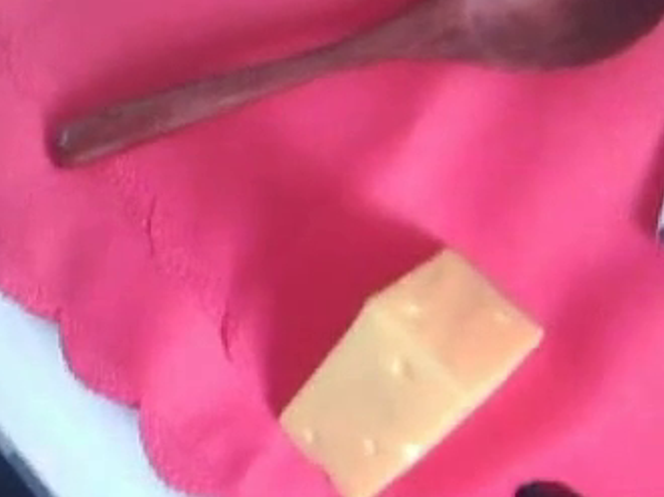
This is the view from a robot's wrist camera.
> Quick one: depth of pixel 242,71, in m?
0.282 metres
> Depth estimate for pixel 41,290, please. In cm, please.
30.1 centimetres
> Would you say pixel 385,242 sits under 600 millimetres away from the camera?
Yes
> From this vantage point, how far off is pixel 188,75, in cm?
29.0 centimetres
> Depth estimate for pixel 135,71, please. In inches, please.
11.6 inches
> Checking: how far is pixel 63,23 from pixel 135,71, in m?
0.029 metres
